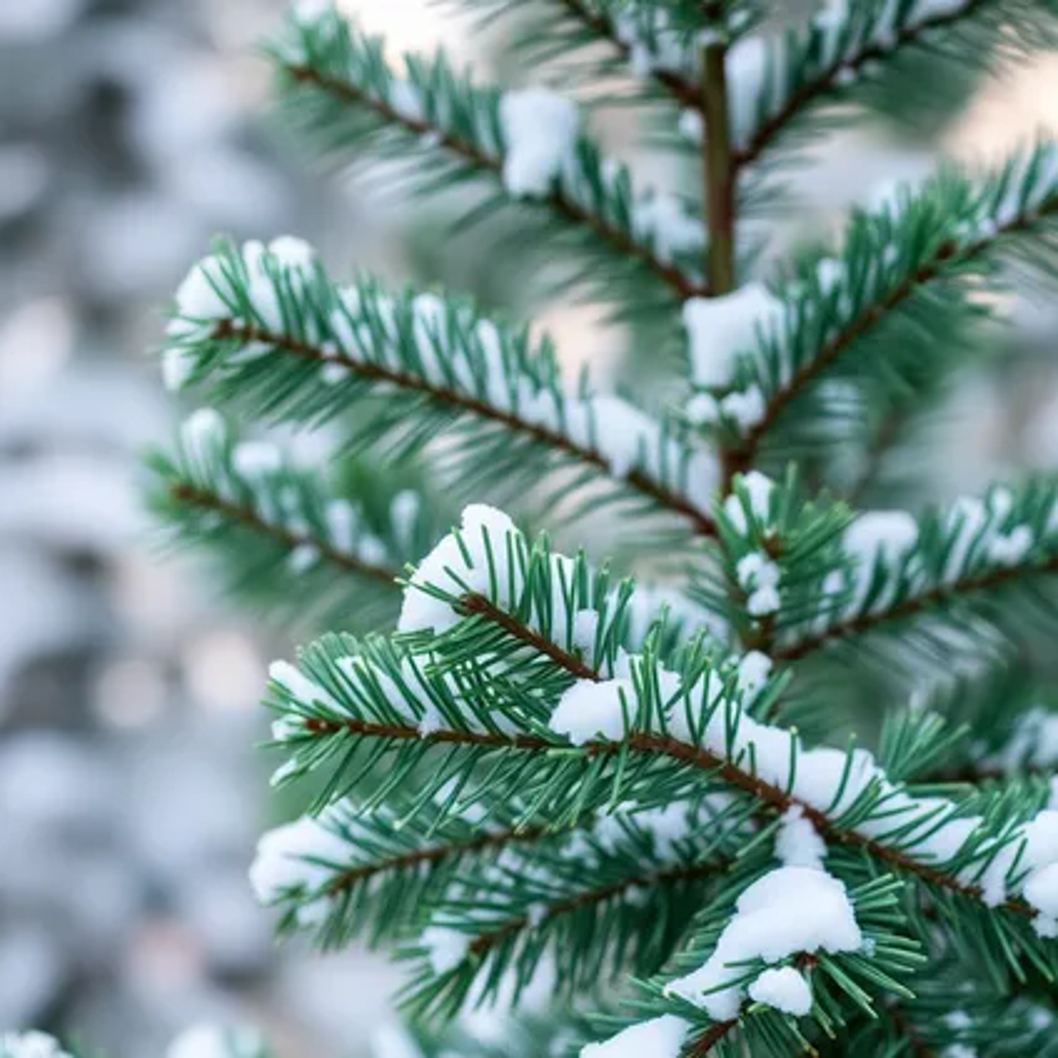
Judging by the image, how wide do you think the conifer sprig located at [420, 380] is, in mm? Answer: 55
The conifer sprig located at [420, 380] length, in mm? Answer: 203
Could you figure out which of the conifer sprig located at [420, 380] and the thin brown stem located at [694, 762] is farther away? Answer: conifer sprig
